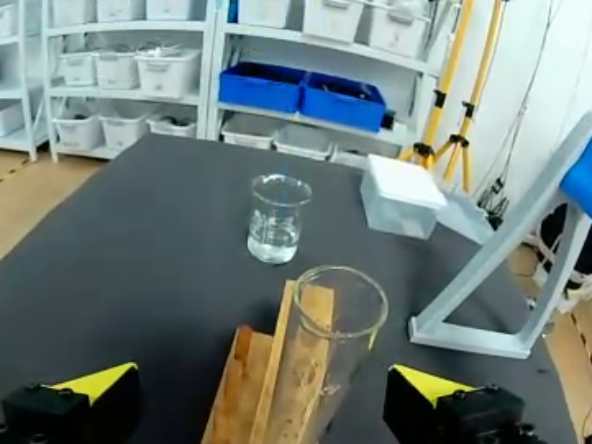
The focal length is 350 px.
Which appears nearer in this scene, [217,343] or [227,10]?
[217,343]

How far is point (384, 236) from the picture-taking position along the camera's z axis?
1.582ft

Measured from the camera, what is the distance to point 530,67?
5.966 ft

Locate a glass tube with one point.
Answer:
[317, 376]

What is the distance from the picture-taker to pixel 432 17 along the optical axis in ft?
5.586

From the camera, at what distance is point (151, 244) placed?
37.9 cm

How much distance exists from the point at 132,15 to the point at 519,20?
241.4 cm

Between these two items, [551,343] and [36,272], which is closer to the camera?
[36,272]

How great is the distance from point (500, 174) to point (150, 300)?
101.43 inches

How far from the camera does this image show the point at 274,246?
37.7cm

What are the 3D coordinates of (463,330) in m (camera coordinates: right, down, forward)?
(0.184, 0.113, 0.332)

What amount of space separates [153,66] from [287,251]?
5.312 ft

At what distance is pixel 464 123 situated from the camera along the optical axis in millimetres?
1718

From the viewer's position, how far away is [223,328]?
0.303 m

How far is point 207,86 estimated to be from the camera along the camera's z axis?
1703 millimetres

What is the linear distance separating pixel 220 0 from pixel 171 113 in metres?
0.881

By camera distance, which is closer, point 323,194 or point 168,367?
point 168,367

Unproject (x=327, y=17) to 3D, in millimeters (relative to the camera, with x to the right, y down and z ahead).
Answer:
(161, -951, 1402)
